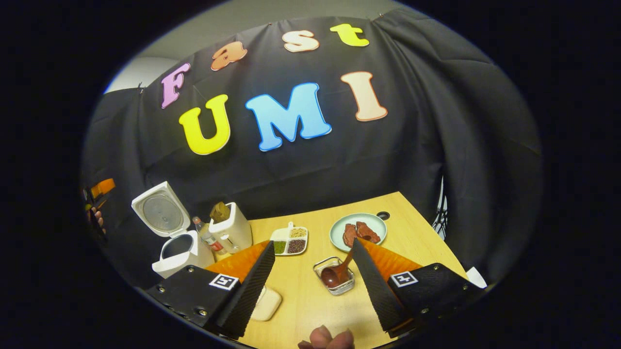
camera depth of the surface at (415,136):
648 millimetres
camera depth of the surface at (428,258):
289 millimetres
camera depth of the surface at (343,277):
271 millimetres
camera depth of the surface at (240,232):
516 millimetres
